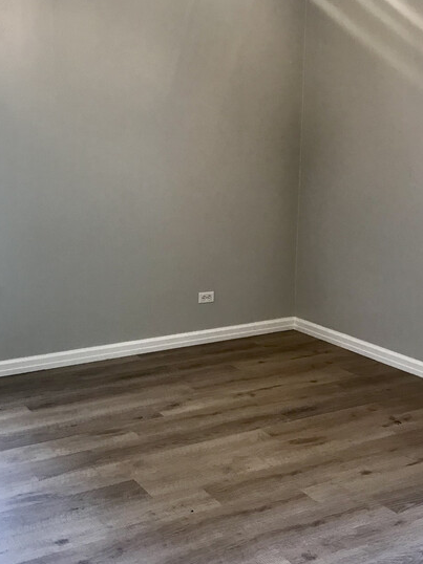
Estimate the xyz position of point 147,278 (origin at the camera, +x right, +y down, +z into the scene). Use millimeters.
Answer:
(-434, -24, 4670)

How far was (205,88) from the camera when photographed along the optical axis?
4.67 m

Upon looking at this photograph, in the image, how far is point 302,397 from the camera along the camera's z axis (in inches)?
153

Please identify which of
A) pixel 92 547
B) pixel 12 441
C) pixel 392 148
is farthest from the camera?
pixel 392 148

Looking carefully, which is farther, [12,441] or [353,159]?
[353,159]

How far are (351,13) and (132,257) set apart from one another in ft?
7.10

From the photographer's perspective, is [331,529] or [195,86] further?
[195,86]

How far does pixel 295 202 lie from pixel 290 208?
0.06m

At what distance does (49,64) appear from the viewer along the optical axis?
413 cm

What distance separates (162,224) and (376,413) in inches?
75.1

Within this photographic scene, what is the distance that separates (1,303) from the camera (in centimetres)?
420

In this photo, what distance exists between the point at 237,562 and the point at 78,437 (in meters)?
1.26

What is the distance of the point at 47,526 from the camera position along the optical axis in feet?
8.45

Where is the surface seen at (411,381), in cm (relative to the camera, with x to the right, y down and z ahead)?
(122, 61, 419)

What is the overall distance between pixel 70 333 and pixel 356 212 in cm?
208

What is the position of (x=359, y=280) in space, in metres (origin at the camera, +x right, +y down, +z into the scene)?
(1.01, -0.01, 4.72)

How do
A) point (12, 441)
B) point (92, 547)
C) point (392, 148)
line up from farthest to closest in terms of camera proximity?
1. point (392, 148)
2. point (12, 441)
3. point (92, 547)

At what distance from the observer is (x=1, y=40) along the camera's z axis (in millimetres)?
3969

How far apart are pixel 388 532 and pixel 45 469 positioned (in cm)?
148

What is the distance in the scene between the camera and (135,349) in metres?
4.68

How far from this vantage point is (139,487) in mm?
2851

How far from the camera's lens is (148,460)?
122 inches

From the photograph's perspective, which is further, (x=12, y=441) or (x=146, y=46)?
(x=146, y=46)
